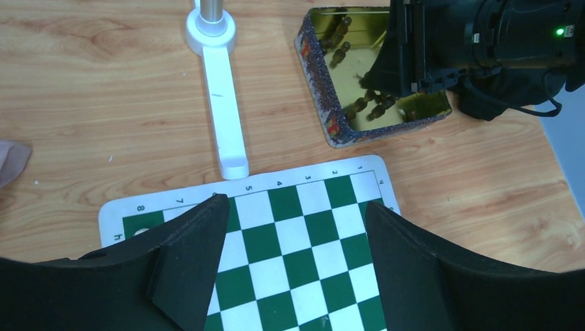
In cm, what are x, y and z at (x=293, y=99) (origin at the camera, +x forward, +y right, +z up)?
(38.7, -0.6, 8.9)

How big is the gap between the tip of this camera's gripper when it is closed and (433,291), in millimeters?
84

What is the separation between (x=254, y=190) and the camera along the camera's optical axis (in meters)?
0.336

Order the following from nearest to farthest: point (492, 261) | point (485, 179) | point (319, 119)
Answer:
point (492, 261), point (319, 119), point (485, 179)

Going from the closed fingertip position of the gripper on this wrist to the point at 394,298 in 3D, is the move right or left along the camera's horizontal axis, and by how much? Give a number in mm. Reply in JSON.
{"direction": "right", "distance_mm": 34}

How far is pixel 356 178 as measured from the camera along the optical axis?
0.383 meters

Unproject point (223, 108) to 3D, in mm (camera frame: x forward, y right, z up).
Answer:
(332, -83, 67)

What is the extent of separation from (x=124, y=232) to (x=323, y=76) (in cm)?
27.2

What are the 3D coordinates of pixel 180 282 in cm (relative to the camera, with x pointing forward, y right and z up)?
(9.2, -3.6, -3.5)

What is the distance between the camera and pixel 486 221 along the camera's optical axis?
1.419ft

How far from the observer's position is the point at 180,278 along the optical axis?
3.62 inches

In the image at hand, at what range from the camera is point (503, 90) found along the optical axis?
427 mm

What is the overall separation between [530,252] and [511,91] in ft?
0.796

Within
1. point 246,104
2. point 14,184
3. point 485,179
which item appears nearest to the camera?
point 14,184

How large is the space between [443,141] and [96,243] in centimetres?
45.9

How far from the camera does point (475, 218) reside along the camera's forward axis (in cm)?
42.8

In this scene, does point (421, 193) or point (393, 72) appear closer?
point (393, 72)

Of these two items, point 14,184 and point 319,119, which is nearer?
point 14,184

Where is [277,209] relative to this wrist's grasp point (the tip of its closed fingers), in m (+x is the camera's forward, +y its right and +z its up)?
(0.190, -0.022, -0.029)

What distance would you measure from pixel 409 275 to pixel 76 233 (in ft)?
1.002

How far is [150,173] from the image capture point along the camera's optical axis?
0.310 m

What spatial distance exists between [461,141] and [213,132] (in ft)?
1.221

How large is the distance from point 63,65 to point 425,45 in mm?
366

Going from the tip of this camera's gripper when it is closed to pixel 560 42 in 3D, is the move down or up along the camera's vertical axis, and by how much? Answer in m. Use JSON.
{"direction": "up", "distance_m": 0.102}

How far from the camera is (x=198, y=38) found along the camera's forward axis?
0.339m

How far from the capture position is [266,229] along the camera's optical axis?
0.329 metres

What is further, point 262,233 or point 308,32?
point 308,32
